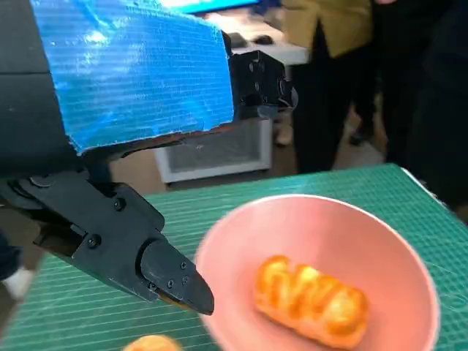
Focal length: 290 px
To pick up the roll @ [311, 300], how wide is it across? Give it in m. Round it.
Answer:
0.06 m.
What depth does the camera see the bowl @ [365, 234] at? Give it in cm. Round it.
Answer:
30 cm.
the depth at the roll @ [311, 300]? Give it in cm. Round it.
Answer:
26 cm.
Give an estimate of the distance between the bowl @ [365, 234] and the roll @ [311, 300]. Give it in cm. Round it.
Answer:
9 cm.
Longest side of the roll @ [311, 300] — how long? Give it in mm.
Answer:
107 mm.
